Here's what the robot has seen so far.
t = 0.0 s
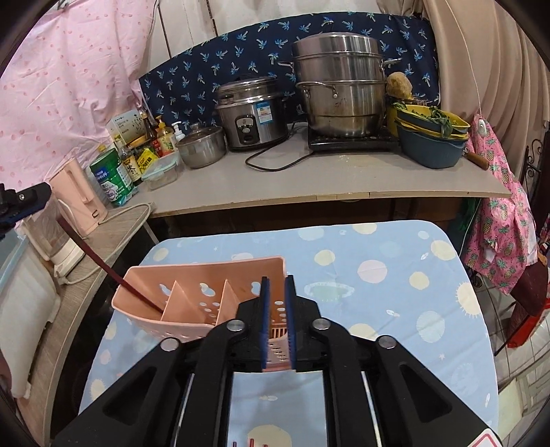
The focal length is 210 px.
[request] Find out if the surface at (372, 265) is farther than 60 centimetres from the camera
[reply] no
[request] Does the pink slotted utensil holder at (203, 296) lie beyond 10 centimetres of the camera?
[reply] yes
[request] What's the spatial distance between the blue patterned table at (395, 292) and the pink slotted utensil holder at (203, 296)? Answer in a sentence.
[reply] The direct distance between the blue patterned table at (395, 292) and the pink slotted utensil holder at (203, 296) works out to 26.2 centimetres.
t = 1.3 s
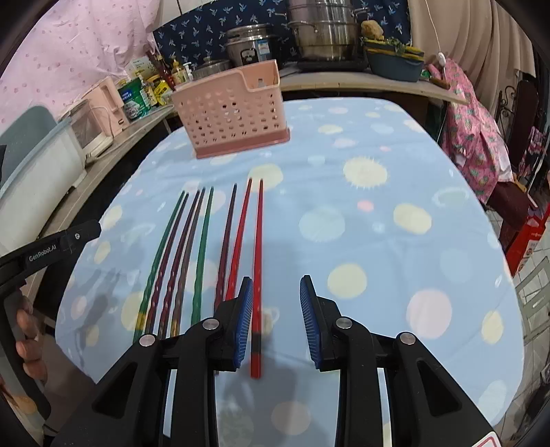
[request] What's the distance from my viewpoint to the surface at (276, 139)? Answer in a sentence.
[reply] The camera's distance to the surface at (276, 139) comes out to 35.2 centimetres.
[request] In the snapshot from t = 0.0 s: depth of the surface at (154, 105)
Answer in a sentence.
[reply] The distance from the camera to the surface at (154, 105) is 86.6 centimetres.
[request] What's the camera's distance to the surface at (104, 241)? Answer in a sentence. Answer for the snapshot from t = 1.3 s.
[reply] The surface at (104, 241) lies at roughly 29.0 centimetres from the camera.
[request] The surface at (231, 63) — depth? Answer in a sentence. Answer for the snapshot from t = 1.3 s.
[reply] The range from the camera to the surface at (231, 63) is 73.1 centimetres.
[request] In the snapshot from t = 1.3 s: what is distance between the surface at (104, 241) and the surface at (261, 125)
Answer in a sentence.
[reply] The direct distance between the surface at (104, 241) and the surface at (261, 125) works out to 34.7 centimetres.
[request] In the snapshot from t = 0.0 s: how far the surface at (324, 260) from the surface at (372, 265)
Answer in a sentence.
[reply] The distance of the surface at (324, 260) from the surface at (372, 265) is about 8.2 centimetres.
